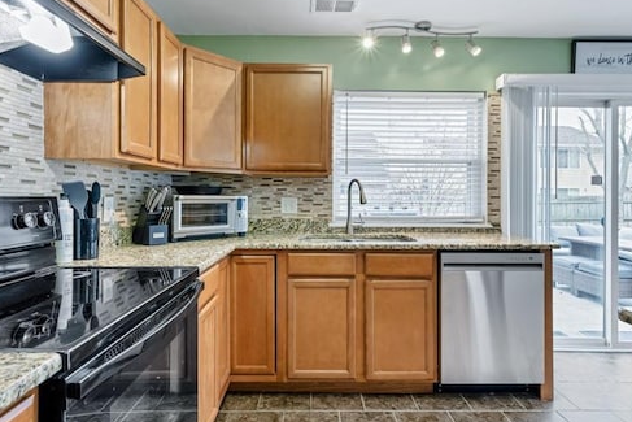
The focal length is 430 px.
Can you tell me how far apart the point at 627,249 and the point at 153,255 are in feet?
11.2

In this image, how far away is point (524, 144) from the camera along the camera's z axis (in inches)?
121

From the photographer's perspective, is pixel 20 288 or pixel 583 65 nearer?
pixel 20 288

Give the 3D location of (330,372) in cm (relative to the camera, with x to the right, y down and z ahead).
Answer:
(8, 93, 252)

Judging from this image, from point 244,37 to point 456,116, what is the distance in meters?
1.69

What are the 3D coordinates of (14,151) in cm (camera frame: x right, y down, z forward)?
(-117, -23, 166)

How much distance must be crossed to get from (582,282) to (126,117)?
340 cm

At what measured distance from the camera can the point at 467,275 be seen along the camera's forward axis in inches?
97.4

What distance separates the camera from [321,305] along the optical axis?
8.26ft

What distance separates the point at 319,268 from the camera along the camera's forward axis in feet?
8.23

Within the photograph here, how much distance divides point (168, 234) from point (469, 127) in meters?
2.27

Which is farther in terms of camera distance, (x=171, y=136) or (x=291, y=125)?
(x=291, y=125)

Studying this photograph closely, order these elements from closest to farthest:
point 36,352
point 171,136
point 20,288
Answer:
point 36,352, point 20,288, point 171,136

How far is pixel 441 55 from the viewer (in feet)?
10.1

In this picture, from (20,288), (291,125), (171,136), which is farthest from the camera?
(291,125)

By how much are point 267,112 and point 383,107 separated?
917 mm

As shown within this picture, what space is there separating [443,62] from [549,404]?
2332 mm

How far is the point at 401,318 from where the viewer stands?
2.50 metres

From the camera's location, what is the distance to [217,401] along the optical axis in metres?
2.21

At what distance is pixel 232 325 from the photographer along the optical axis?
2.50m

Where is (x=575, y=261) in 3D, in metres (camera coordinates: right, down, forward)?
(2.02, 0.39, 3.33)

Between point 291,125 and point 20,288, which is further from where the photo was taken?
point 291,125

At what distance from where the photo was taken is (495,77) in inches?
124
